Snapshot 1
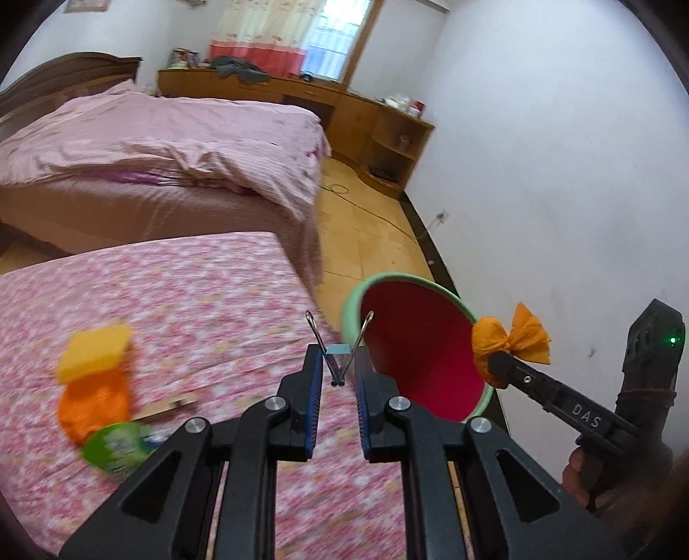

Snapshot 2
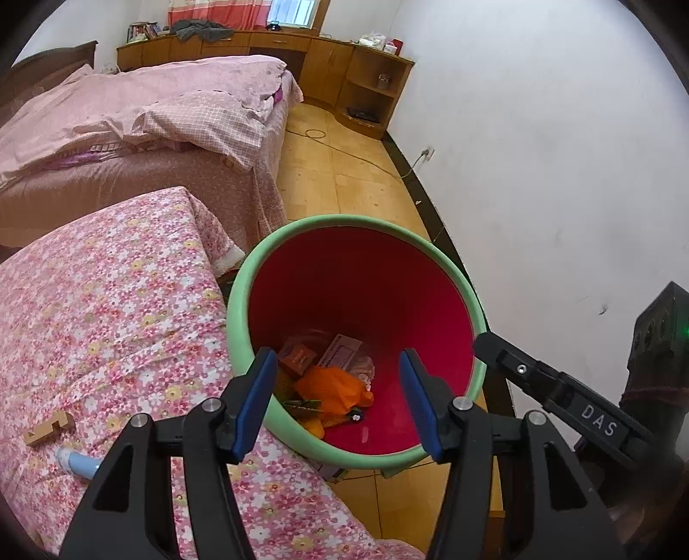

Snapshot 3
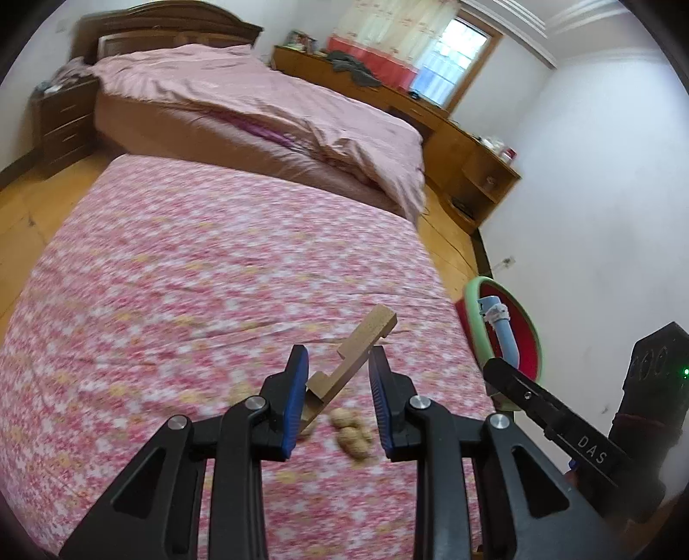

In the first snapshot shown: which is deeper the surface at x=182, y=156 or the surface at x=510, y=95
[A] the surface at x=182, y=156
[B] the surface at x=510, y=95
[B] the surface at x=510, y=95
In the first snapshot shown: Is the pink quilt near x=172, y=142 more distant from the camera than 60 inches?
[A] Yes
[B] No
[B] No
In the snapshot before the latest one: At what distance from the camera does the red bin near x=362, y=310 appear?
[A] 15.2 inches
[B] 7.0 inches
[A] 15.2 inches
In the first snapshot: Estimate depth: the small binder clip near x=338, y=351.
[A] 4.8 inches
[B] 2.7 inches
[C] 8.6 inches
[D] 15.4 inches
[A] 4.8 inches
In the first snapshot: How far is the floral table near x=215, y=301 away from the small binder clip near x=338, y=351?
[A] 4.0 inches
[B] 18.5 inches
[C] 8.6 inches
[C] 8.6 inches
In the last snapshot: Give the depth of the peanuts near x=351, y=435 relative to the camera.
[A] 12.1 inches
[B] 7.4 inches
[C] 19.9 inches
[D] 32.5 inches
[B] 7.4 inches
